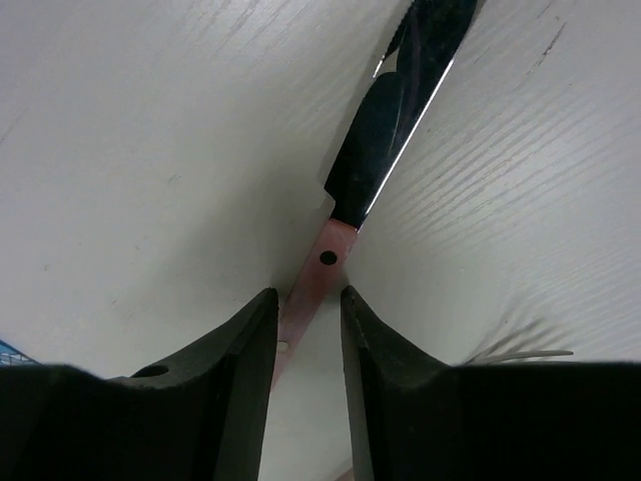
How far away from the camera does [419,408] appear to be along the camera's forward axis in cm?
4.0

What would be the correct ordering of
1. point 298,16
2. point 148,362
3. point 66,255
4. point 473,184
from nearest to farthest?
point 298,16 < point 473,184 < point 66,255 < point 148,362

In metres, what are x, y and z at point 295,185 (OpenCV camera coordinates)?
(-0.009, -0.019, 0.131)

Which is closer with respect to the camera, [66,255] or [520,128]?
[520,128]

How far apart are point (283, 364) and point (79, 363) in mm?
94

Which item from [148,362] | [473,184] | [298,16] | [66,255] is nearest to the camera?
[298,16]

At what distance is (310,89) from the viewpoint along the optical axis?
0.379 feet

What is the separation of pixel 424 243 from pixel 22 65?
0.137 m

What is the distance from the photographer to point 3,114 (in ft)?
0.402

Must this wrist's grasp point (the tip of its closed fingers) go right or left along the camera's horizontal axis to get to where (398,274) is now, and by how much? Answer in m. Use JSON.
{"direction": "right", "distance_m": 0.033}

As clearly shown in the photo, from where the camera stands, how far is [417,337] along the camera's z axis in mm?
162

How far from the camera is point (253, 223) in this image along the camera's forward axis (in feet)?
0.454

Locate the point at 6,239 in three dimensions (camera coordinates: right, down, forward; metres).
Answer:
(-0.118, -0.001, 0.146)

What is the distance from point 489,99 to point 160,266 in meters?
0.126

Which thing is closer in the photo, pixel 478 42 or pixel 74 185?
pixel 478 42

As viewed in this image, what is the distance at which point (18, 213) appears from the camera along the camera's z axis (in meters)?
0.140

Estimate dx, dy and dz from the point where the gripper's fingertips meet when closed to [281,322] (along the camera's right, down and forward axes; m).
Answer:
(-0.011, 0.012, 0.008)

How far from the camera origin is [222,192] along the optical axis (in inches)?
5.24

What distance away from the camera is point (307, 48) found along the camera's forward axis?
11.0cm

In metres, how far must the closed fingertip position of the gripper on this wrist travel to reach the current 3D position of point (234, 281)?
0.029

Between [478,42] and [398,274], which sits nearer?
[478,42]

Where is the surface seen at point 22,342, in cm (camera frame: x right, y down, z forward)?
(-13.2, 4.3, 17.2)

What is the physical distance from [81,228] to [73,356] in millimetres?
69

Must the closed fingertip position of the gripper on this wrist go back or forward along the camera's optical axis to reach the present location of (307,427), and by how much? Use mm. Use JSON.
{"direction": "forward", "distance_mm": 46}

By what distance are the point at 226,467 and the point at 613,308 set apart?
0.500ft

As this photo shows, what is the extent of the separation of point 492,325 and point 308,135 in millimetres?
104

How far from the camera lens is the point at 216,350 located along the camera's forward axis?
8.7 cm
